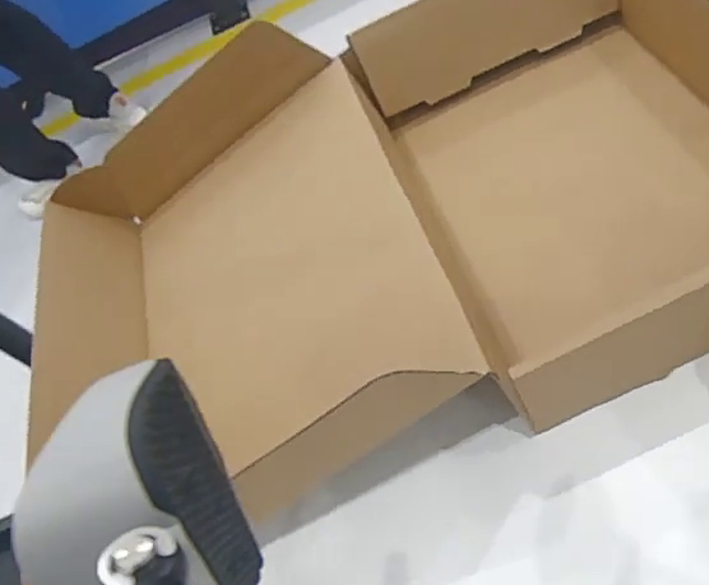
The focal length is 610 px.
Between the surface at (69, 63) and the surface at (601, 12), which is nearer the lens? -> surface at (601, 12)
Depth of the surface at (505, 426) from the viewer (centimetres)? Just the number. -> 31.4
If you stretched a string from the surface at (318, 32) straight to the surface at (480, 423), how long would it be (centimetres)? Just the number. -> 171.4
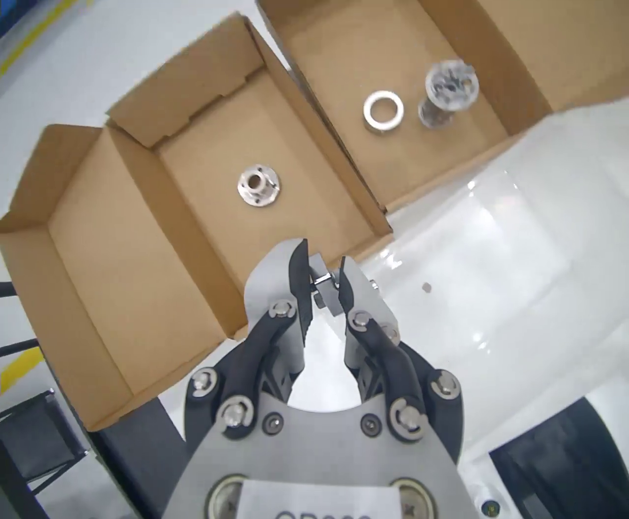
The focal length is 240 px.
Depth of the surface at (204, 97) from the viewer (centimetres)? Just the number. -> 30.0
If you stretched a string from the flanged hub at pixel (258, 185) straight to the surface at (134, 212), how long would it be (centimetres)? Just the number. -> 15.3
